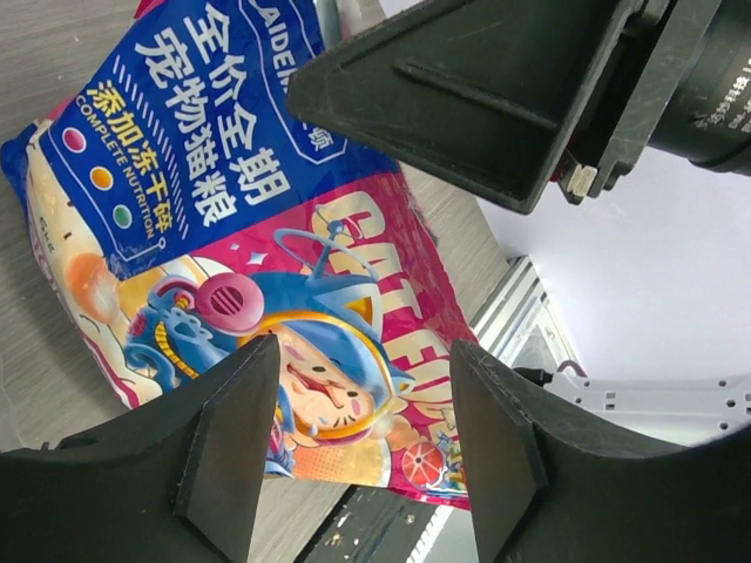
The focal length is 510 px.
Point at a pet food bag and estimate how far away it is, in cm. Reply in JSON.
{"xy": [228, 229], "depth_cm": 22.1}
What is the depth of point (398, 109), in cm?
15.1
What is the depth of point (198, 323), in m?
0.250
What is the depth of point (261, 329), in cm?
23.7
